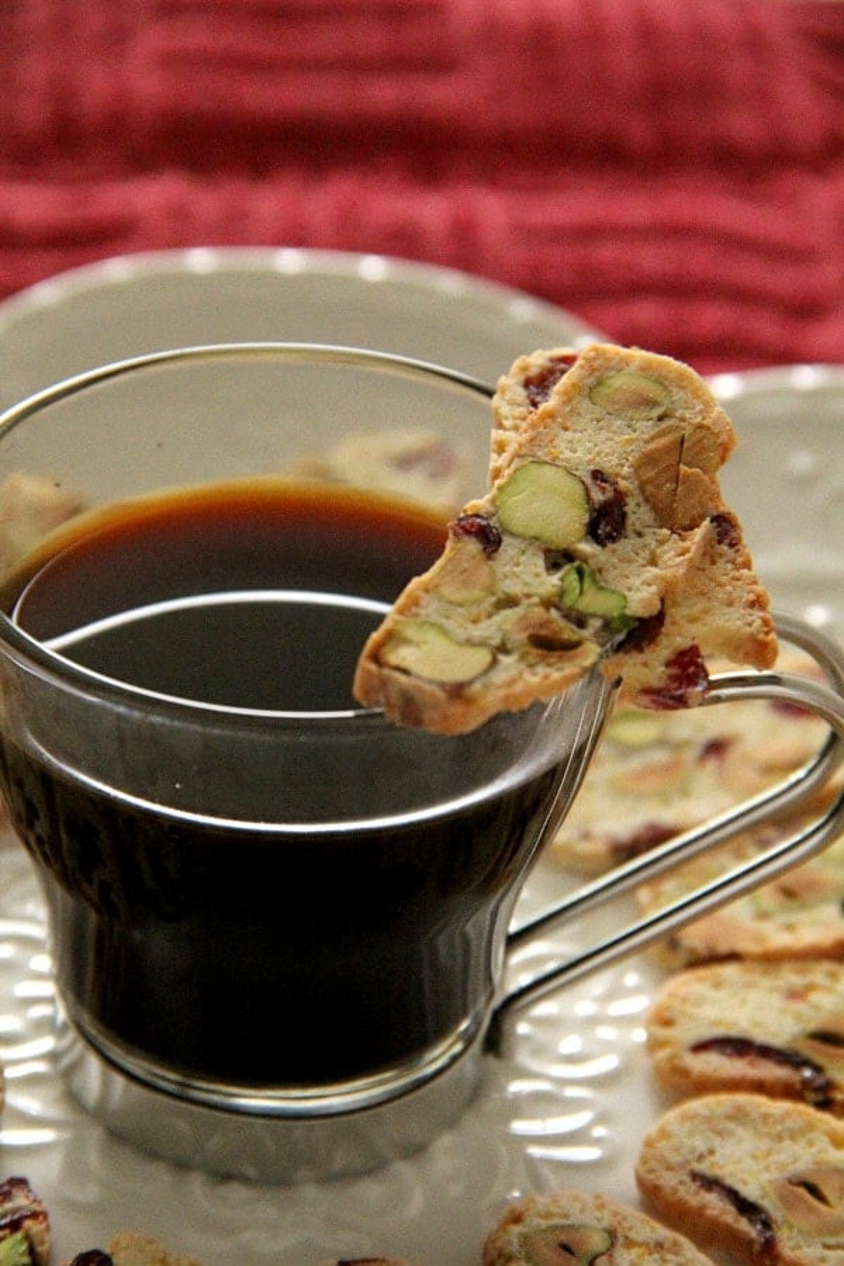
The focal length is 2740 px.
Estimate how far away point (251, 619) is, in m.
0.29
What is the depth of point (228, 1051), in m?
0.29
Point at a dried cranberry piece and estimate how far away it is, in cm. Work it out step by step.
Location: (775, 1055)
Edge pixels: (702, 1038), (832, 1088)
Size in pixels = √((832 - 702)² + (1088 - 1038)²) = 139 px
Real size ≈ 1.6 cm
Depth = focal length · real size / size in pixels = 2740 · 1.6 / 139 = 31.5 cm
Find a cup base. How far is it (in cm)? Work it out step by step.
Location: (269, 1127)
Edge pixels: (75, 1097), (446, 1127)
Size in pixels = √((446 - 75)² + (1127 - 1097)²) = 372 px
Real size ≈ 4.1 cm
Depth = focal length · real size / size in pixels = 2740 · 4.1 / 372 = 30.2 cm
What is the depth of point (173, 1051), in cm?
29.4
